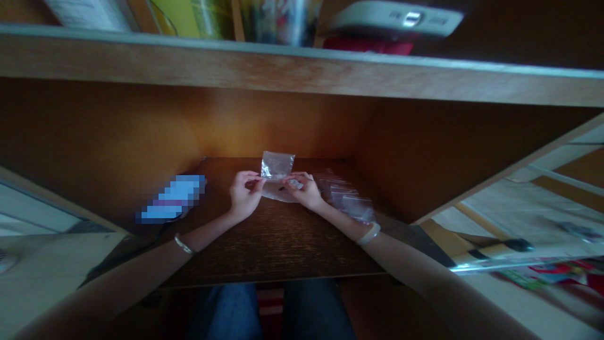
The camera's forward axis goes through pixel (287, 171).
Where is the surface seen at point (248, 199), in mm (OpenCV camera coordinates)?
(-79, 75, 303)

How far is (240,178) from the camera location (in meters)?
0.318

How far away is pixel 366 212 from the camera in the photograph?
355 millimetres

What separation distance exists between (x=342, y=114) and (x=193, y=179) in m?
0.497

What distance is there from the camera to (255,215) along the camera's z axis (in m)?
0.344

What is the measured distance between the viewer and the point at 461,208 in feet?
1.332

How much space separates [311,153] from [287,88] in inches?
19.09

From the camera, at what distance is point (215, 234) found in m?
0.267

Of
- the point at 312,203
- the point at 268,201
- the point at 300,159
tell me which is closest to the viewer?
the point at 312,203

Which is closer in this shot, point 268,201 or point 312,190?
point 312,190

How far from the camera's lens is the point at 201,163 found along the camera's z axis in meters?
0.537

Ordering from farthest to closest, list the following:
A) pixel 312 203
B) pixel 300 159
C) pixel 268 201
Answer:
1. pixel 300 159
2. pixel 268 201
3. pixel 312 203

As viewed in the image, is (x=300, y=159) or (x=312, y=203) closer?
(x=312, y=203)

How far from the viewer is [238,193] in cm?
30.1

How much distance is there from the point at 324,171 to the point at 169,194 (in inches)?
16.87

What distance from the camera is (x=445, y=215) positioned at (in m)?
0.493

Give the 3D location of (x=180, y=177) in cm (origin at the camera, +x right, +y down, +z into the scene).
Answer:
(-25.1, 2.0, 35.2)

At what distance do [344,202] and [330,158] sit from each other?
28.4 cm

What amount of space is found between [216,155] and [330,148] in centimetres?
42.1

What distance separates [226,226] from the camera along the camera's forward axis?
27.7 cm

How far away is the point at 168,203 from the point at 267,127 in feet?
1.251

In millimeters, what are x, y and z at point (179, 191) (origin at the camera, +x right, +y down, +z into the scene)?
(-246, 60, 343)
